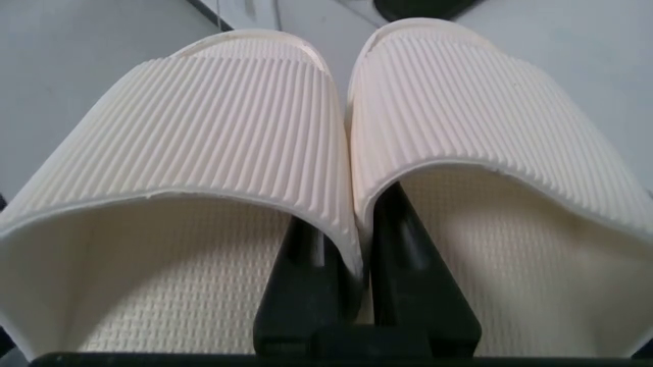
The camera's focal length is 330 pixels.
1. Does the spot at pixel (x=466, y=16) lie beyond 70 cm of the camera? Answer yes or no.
no
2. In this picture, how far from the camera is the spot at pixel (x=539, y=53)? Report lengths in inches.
The camera is separated from the spot at pixel (x=539, y=53) by 12.4 in.
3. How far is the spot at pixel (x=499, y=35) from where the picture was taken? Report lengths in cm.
From where the picture was taken, the spot at pixel (x=499, y=35) is about 32.8 cm away.
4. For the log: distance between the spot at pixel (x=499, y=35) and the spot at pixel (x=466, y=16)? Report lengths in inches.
The distance from the spot at pixel (x=499, y=35) to the spot at pixel (x=466, y=16) is 1.5 in.
